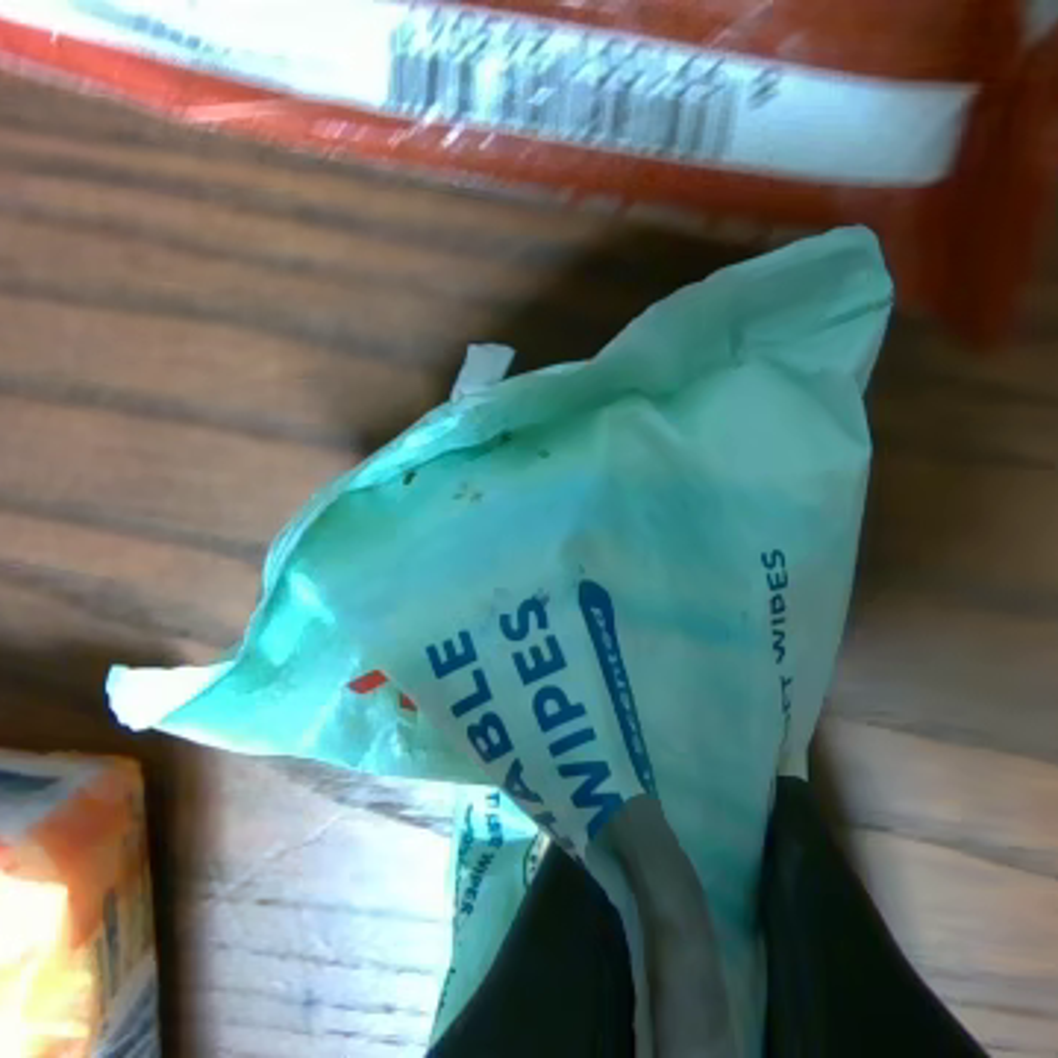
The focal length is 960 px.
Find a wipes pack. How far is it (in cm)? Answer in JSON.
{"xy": [545, 630], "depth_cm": 7.8}
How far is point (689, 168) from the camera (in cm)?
8.7
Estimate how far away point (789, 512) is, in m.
0.087
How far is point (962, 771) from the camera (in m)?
0.116
